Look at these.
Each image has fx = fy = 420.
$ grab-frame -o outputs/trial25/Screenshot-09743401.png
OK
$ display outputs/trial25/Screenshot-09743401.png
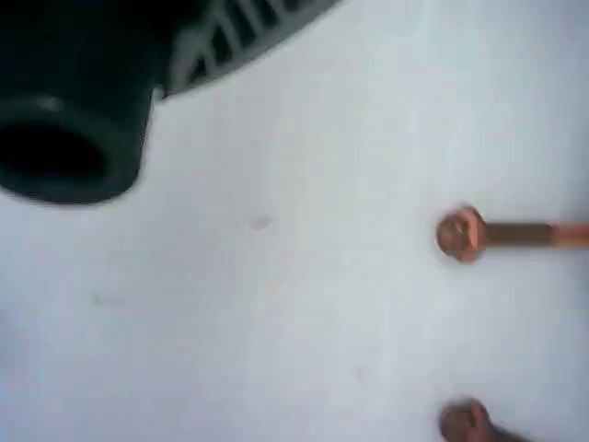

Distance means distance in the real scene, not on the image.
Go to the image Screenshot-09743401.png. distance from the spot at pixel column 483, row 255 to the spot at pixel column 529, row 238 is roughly 2.8 centimeters
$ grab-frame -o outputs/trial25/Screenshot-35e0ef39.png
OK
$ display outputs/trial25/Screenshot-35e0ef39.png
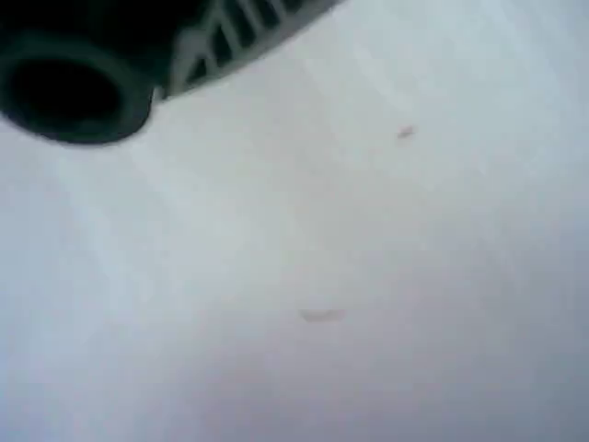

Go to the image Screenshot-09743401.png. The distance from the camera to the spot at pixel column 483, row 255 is 26.6 centimeters.
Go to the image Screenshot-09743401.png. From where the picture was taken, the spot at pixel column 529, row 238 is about 25.7 centimeters away.
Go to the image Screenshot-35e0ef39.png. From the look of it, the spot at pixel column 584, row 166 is 19.4 centimeters from the camera.
